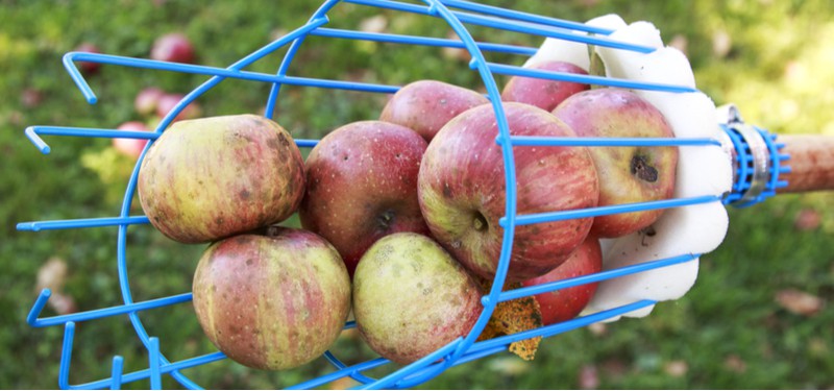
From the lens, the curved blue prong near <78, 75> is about 0.478 metres away.
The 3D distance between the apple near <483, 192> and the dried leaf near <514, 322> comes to 0.065 metres.
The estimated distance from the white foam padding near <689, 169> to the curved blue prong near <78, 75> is 0.267 metres.
